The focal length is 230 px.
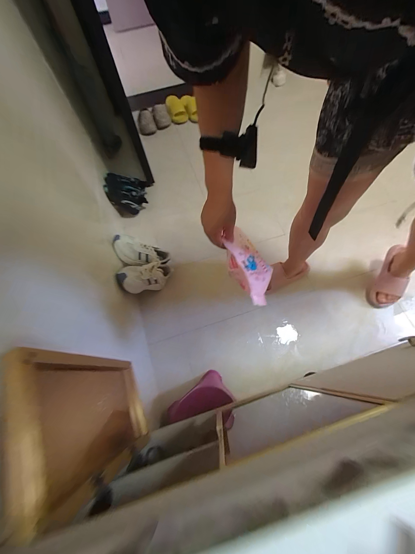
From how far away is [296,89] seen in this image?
0.97m

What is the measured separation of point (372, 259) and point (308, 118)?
0.69m

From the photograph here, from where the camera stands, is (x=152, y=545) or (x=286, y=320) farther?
(x=286, y=320)

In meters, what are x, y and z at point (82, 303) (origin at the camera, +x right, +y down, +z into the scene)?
(-0.289, 0.060, 0.530)

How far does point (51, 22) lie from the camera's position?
846mm

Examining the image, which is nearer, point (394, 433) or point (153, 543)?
point (153, 543)

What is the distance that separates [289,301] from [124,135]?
1.33 meters

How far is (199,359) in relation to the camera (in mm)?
934

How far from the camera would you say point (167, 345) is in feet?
3.12

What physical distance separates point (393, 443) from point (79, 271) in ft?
1.98

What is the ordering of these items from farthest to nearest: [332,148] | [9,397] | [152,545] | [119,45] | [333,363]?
1. [119,45]
2. [333,363]
3. [332,148]
4. [9,397]
5. [152,545]

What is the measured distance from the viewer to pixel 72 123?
863 millimetres

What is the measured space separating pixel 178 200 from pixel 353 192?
98.5cm

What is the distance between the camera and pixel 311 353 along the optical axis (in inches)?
35.08

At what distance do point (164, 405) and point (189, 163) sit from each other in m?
1.29

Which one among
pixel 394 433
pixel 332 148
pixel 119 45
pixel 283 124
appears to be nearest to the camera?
pixel 394 433

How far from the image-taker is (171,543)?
11.8cm

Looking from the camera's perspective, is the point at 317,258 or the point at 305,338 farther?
the point at 317,258

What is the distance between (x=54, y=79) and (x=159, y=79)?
30.43 inches

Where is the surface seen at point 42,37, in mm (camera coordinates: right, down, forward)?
(-559, -808, 774)

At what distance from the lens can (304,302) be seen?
0.99 metres

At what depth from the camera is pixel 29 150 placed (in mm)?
535

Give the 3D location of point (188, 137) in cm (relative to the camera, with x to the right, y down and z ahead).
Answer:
(-11.6, -86.0, 141.7)
